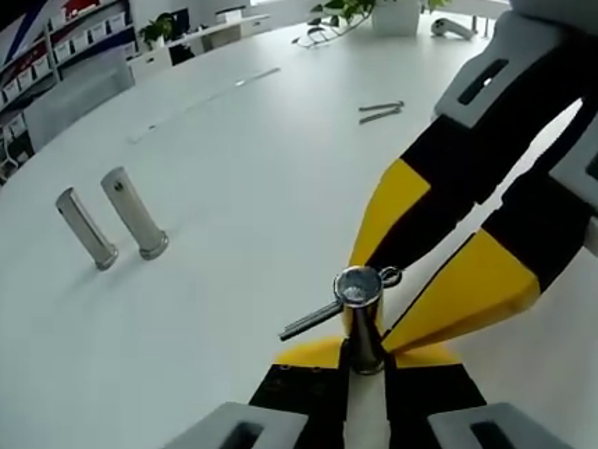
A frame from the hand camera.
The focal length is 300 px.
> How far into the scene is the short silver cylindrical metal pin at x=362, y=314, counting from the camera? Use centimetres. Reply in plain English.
Close to 8.1 centimeters.
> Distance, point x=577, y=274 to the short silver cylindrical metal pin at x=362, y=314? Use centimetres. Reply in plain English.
14.5 centimeters
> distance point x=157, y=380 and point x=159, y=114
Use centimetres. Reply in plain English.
~43.9 centimeters
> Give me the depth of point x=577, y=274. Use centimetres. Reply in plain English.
It's 11.2 centimeters away.
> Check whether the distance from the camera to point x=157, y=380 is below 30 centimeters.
Yep.
